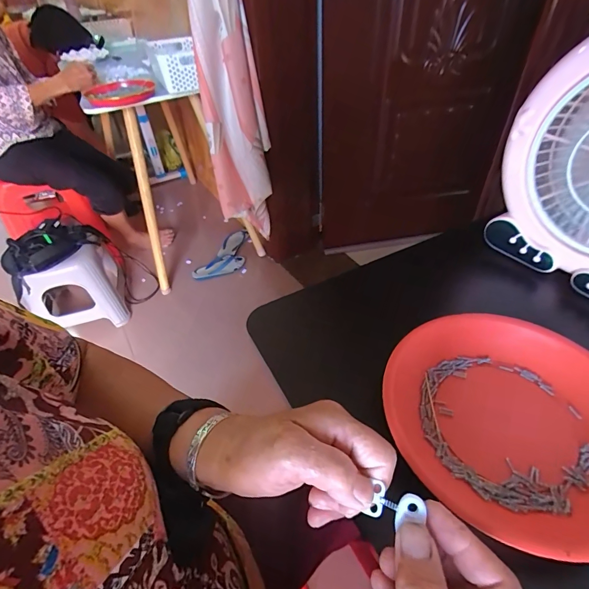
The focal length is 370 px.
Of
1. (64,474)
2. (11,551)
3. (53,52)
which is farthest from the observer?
(53,52)

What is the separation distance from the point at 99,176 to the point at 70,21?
30.93 inches

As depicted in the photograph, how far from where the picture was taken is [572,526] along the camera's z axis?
0.780 feet

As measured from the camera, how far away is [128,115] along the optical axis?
3.965 ft

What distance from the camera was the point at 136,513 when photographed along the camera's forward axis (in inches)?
8.05

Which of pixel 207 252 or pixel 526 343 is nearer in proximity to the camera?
pixel 526 343

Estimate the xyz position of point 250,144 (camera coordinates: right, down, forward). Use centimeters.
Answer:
(-14.1, -48.1, 117.4)

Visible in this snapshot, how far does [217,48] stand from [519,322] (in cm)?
106.2

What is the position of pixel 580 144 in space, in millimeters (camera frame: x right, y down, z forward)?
(282, -148, 361)

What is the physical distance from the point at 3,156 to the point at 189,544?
153.6 centimetres

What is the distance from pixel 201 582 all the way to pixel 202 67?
47.24 inches

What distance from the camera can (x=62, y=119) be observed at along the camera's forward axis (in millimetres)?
1775

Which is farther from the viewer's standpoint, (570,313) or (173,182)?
(173,182)

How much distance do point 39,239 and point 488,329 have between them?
140.7 centimetres

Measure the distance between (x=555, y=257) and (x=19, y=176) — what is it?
1598 mm

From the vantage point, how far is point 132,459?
0.225 m

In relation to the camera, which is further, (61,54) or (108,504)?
(61,54)

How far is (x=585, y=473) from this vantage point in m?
0.272

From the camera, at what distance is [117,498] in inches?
7.85

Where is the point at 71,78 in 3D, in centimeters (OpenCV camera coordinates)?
(-72.8, -70.8, 119.5)

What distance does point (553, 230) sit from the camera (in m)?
0.419

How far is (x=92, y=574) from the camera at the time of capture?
0.171m

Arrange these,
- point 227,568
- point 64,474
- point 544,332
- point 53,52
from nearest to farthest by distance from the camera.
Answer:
point 64,474
point 227,568
point 544,332
point 53,52
